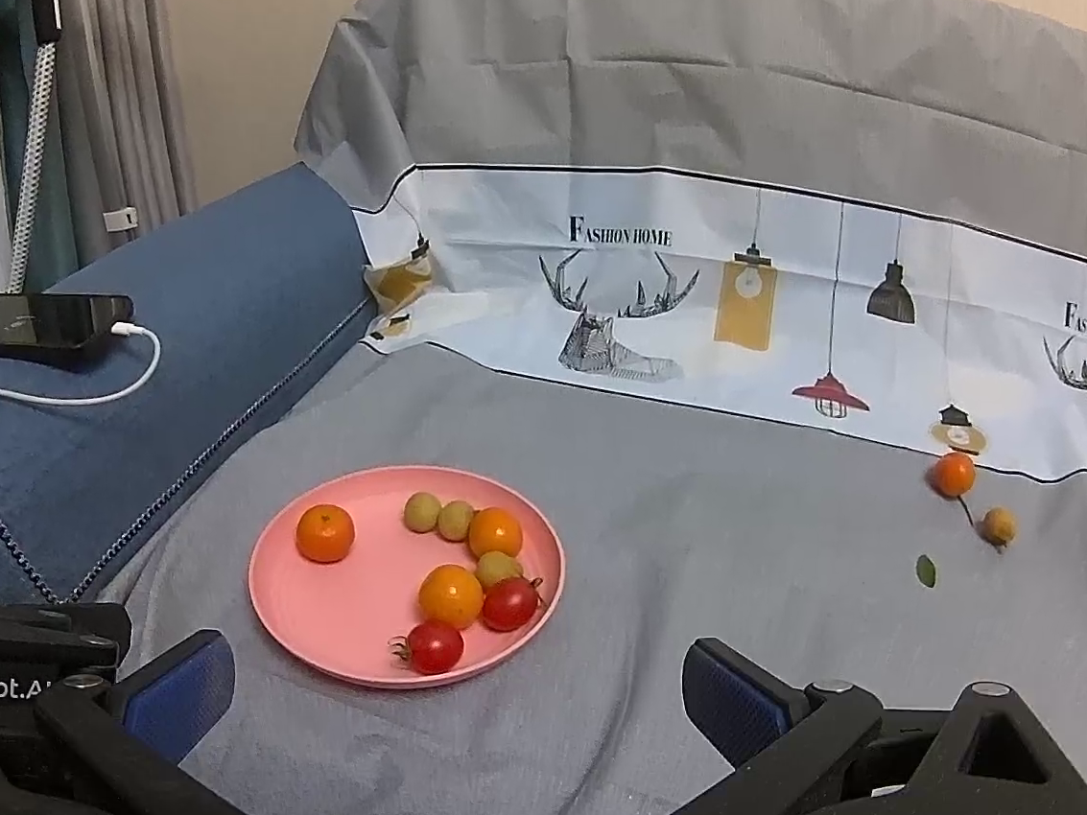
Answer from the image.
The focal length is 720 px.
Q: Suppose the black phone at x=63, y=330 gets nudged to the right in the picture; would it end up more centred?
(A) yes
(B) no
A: (A) yes
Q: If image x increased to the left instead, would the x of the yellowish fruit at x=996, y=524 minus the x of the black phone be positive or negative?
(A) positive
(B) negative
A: (B) negative
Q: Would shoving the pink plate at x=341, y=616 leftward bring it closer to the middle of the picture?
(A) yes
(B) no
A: (B) no
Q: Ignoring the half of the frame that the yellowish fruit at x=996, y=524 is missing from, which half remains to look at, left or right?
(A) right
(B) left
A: (A) right
